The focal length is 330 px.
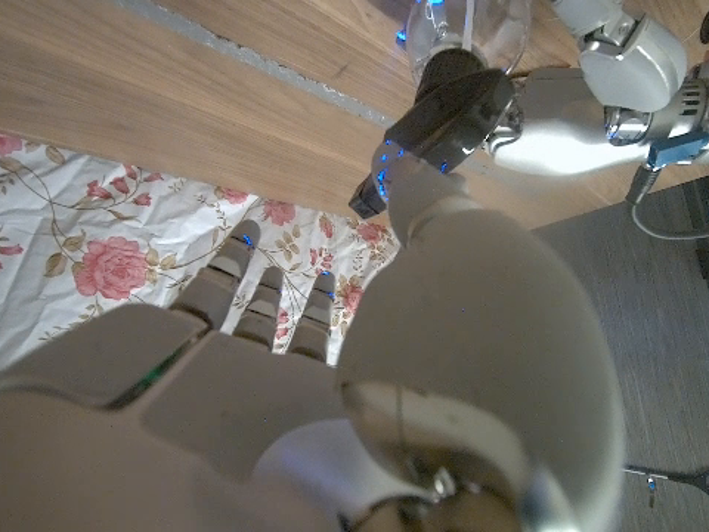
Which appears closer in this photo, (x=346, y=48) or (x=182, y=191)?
(x=346, y=48)

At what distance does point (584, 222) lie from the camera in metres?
1.793

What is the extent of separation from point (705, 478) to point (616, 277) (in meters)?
0.827

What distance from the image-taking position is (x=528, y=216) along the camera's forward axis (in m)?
0.772

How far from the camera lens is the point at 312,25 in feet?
0.953

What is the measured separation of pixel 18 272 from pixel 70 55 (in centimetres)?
24.0

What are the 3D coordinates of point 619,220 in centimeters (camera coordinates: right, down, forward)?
(131.8, -20.4, 169.9)

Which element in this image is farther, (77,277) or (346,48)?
(77,277)

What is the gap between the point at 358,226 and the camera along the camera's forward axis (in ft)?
2.335

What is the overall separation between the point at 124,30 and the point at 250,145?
0.176 m

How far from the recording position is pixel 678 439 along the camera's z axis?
1476 millimetres

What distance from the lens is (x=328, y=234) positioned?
65.5cm

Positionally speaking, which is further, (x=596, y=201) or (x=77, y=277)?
(x=596, y=201)

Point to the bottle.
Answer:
[466,22]

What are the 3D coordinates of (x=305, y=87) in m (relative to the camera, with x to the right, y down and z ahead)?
(-0.053, -0.174, 0.356)

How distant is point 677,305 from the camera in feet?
5.035

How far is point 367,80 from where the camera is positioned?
1.159 ft

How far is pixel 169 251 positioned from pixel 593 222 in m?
1.997
